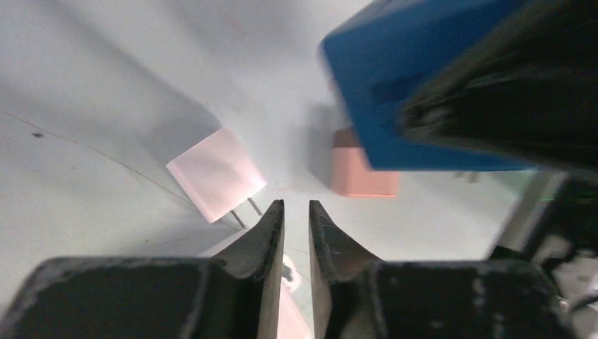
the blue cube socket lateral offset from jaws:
3.3 centimetres right
